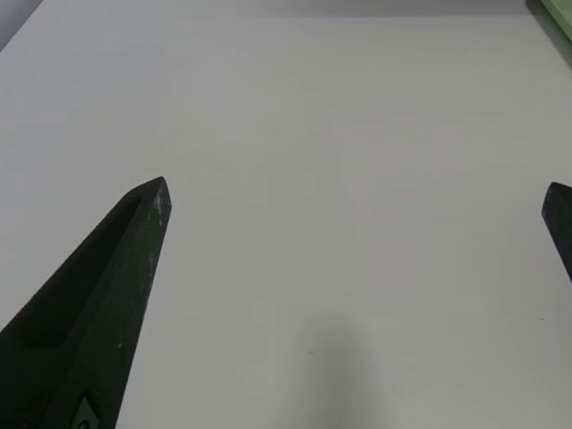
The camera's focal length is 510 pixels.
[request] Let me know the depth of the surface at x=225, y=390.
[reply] approx. 194 millimeters
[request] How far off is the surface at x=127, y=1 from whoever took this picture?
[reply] approx. 443 millimeters
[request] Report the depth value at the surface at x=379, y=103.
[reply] approx. 319 millimeters
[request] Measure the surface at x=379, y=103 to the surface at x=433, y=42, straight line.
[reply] approx. 93 millimeters
